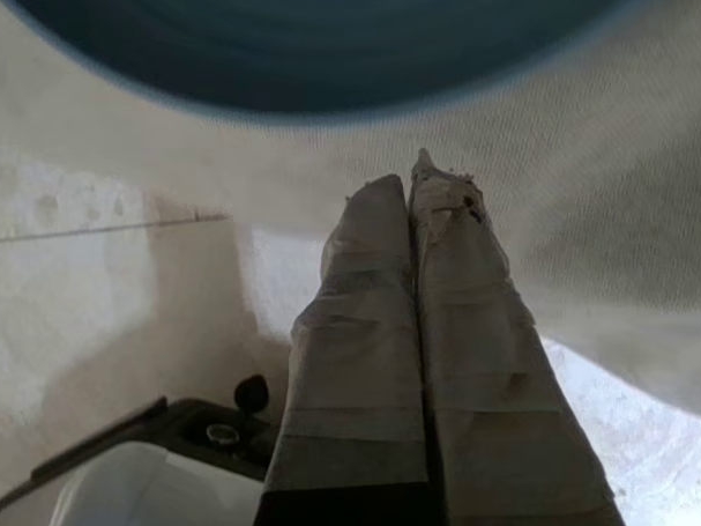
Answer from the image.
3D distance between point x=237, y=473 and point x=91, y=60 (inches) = 14.2
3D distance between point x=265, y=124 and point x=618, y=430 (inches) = 22.5
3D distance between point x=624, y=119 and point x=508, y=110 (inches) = 0.8
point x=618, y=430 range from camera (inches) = 25.1
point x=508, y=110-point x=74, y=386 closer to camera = point x=508, y=110
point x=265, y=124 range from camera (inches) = 6.0
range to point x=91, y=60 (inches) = 6.2
